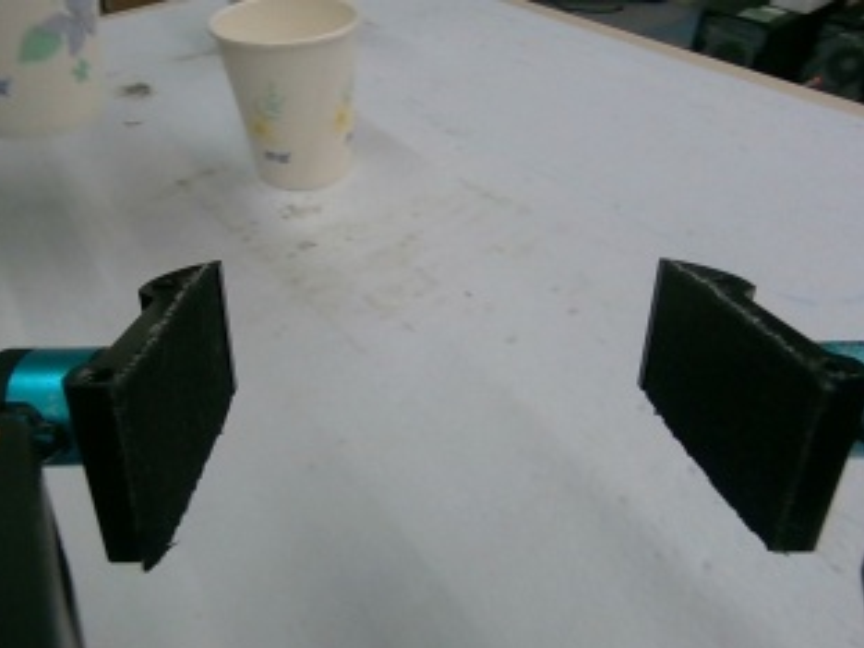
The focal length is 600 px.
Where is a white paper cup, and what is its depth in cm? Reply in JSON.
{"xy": [286, 103], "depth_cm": 28.8}
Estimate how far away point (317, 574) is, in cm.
17.7
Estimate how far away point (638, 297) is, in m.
0.258
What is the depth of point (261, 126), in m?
0.302
